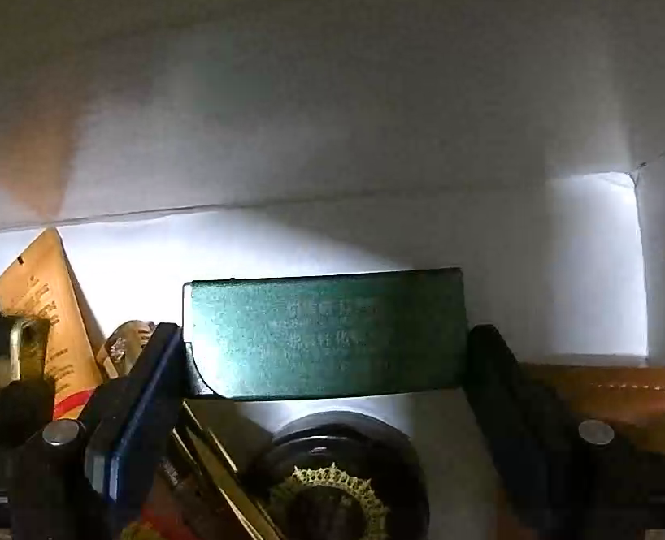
* **pixel (x=67, y=287) depth:** 145 mm.
* **camera range to pixel (x=159, y=451):** 96 mm.
* **pixel (x=508, y=414) camera depth:** 90 mm.
